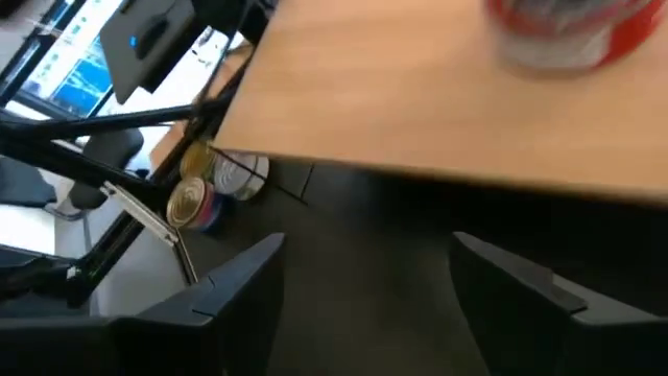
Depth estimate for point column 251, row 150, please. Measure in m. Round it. 0.32 m
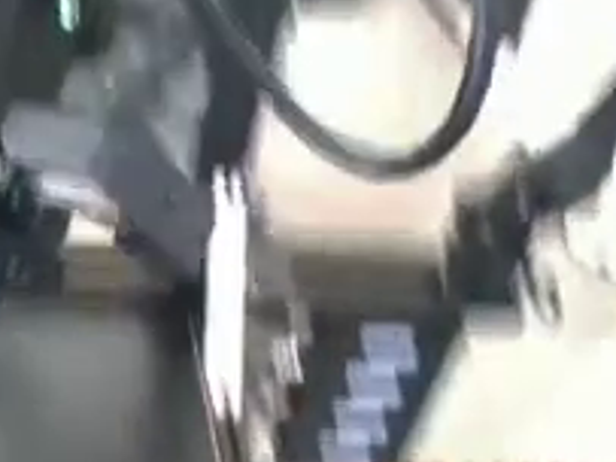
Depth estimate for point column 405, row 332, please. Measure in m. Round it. 0.81 m
